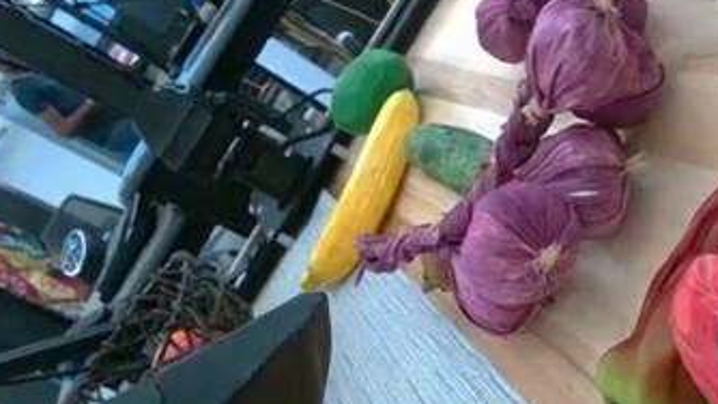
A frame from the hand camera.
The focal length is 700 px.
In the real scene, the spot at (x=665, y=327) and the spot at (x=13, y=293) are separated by 3075 mm, point to point.
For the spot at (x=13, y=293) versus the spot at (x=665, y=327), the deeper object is the spot at (x=13, y=293).
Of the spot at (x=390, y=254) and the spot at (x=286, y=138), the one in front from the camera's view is the spot at (x=390, y=254).
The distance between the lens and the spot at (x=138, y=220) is 1113 mm.
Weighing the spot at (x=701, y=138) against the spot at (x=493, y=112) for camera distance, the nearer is the spot at (x=701, y=138).
